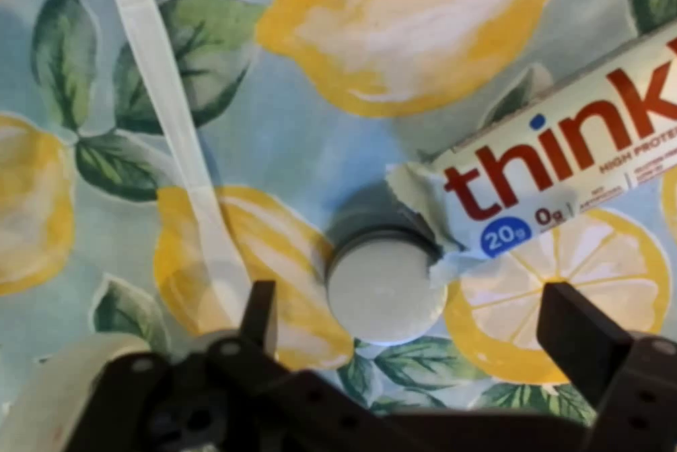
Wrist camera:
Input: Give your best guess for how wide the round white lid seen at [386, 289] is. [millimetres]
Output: About 37 millimetres.
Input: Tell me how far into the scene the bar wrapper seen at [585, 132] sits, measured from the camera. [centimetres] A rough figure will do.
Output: That's 14 centimetres.
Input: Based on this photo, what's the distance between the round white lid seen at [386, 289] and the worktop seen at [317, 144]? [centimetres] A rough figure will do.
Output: Straight line: 6 centimetres.
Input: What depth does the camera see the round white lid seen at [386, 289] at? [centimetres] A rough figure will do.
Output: Somewhere near 18 centimetres.
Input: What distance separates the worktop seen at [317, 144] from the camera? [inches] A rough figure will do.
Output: About 7 inches from the camera.
